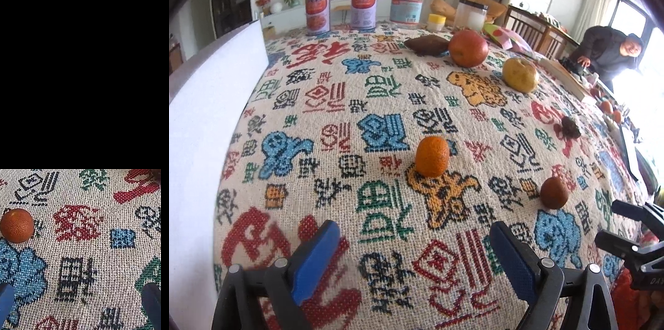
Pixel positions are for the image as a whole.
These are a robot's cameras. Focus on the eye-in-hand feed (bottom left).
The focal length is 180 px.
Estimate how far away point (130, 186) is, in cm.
19.1
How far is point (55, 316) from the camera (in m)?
0.130
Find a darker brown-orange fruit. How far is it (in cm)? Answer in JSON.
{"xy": [16, 225], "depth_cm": 14.7}
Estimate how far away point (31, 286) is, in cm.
14.3
